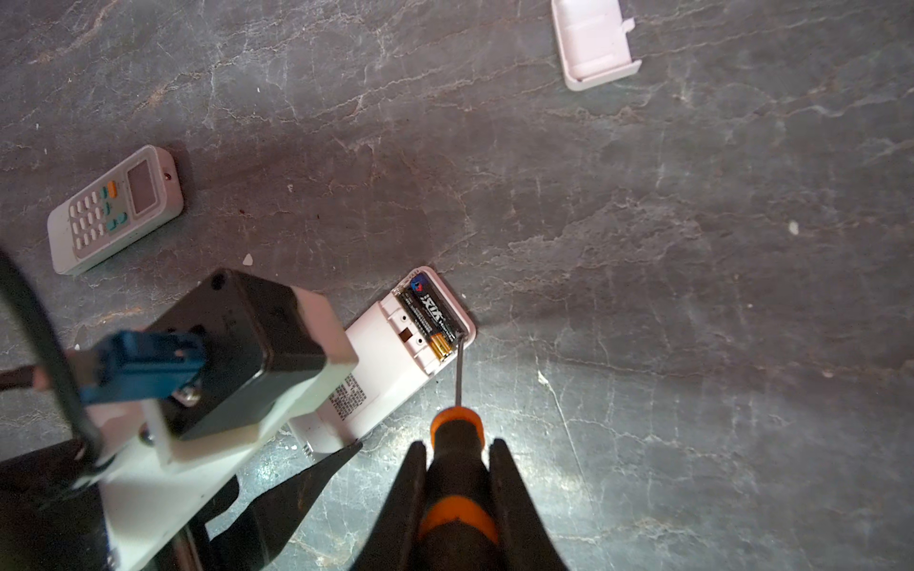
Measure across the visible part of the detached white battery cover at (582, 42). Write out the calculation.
Physical size: about 3.7 cm
Edge pixels: (558, 47), (626, 35)
Apparent size = sqrt((626 - 558)^2 + (47 - 35)^2) = 69 px
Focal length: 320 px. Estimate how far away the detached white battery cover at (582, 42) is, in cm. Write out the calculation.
Depth = focal length * physical size / apparent size = 320 * 3.7 / 69 = 17.2 cm
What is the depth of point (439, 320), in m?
0.189
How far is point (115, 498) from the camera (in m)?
0.099
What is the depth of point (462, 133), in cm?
20.1
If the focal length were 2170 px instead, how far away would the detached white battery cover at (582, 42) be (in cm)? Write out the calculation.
Depth = focal length * physical size / apparent size = 2170 * 3.7 / 69 = 116.4 cm
